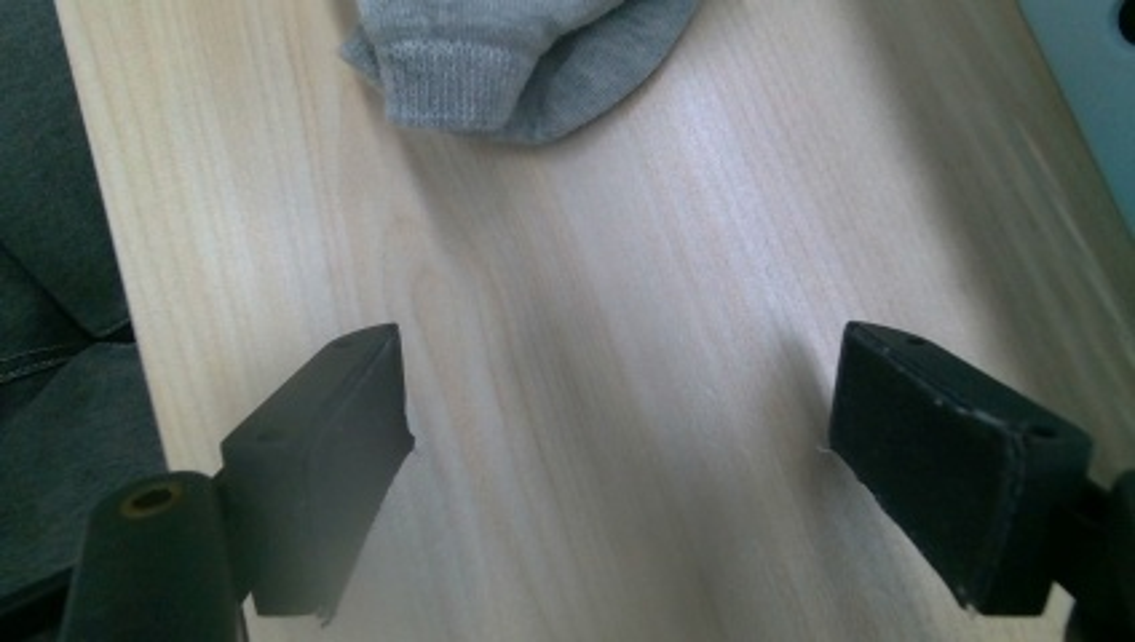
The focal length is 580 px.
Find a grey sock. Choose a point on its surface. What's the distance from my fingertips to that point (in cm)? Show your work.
Where the fingertips would meet: pixel (612, 354), depth ≈ 11.2 cm
Grey sock: pixel (507, 70), depth ≈ 10.8 cm
Forward = object depth - fingertip depth = 10.8 - 11.2 = -0.4 cm
Right of the fingertips ≈ -2.0 cm
Down from the fingertips ≈ -5.3 cm
Straight-line distance = √(forward² + right² + down²) = √((-0.4)² + (-2.0)² + (-5.3)²) = 5.7 cm
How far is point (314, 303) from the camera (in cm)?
13.6
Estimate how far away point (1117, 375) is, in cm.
10.8
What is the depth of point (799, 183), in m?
0.121
